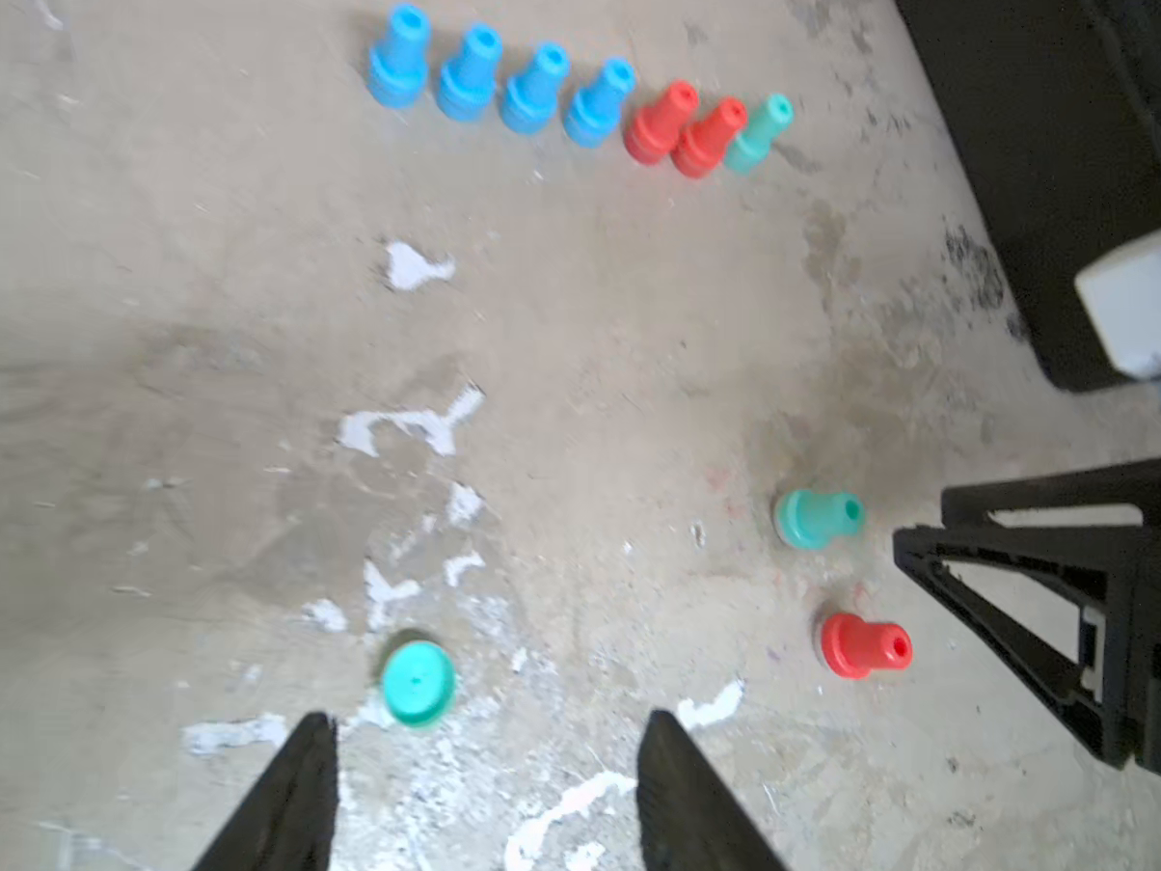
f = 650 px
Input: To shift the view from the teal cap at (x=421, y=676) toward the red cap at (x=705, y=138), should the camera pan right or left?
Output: right
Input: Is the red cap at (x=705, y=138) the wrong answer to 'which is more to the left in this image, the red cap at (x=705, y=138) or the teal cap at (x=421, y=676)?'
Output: yes
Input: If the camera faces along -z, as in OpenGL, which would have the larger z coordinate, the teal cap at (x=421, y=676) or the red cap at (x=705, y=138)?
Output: the teal cap
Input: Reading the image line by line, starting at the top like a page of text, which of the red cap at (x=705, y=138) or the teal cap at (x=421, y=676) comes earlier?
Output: the red cap
